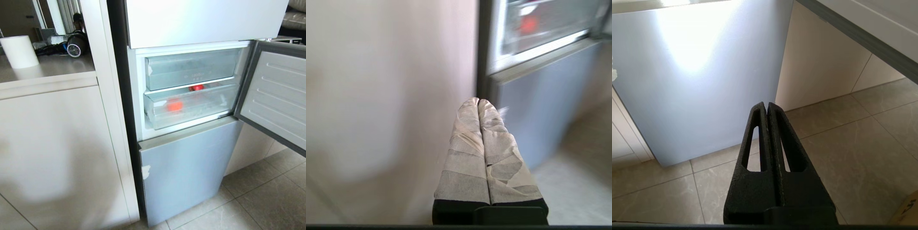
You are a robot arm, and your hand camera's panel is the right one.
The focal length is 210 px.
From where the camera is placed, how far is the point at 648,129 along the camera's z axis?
0.79 m

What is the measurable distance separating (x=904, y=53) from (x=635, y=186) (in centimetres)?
113.1

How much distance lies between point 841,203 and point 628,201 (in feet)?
3.33

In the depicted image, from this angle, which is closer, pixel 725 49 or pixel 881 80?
pixel 725 49

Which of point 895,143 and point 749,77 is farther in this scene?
point 895,143

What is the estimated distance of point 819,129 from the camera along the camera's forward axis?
4.310 feet

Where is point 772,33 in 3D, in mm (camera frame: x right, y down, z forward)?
(25, -294, 746)

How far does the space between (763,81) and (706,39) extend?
0.33 meters

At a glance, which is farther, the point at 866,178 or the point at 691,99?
the point at 866,178

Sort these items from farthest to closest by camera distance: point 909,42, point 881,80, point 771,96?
point 881,80 → point 771,96 → point 909,42

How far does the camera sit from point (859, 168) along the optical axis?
46.24 inches

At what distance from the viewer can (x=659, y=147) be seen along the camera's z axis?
0.89m

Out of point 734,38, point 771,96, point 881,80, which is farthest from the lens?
point 881,80

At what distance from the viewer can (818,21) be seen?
2.962 feet

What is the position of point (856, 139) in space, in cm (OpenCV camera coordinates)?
(56.1, 14.7, 130.9)

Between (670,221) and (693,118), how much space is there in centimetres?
46.3

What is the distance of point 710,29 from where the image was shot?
627 millimetres

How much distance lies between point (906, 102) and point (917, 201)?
90.1 centimetres

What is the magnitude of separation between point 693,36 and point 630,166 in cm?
78.8

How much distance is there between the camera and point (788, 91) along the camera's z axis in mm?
1172

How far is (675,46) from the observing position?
0.61m

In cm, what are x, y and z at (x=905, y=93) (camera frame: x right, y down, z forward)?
(107.2, -16.5, 165.5)

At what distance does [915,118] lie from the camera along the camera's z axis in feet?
4.91
